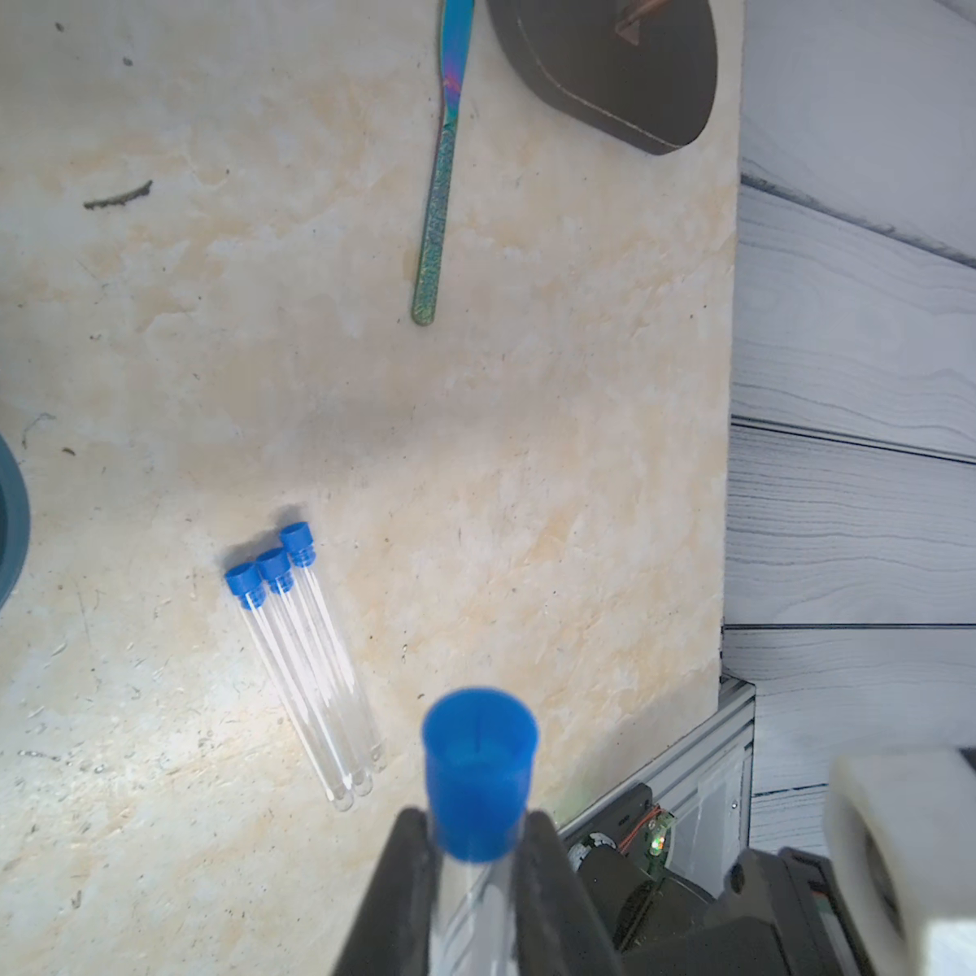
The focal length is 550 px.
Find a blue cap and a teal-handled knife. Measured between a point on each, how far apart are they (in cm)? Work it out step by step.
Blue cap: at (478, 726), depth ~ 7.9 cm
Teal-handled knife: at (435, 215), depth ~ 32.2 cm
Offset in the image plane ~ 19.5 cm
Depth offset = 32.2 - 7.9 = 24.3 cm
Total distance = sqrt(offset in the image plane**2 + depth offset**2) = sqrt(19.5**2 + 24.3**2) = 31.2 cm
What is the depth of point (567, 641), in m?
0.448
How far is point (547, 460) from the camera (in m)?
0.408
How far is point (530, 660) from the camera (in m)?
0.426
